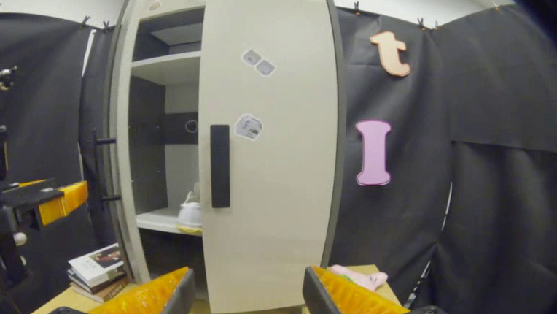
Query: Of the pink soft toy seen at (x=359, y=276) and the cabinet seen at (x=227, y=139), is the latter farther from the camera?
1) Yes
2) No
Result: 2
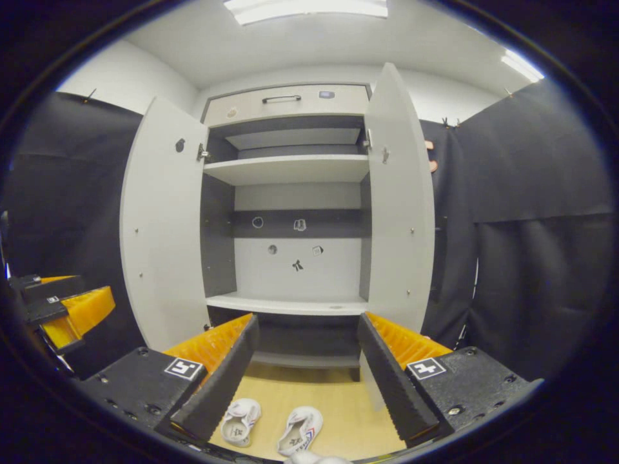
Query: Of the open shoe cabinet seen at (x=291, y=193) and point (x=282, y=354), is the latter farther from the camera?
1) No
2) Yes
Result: 1
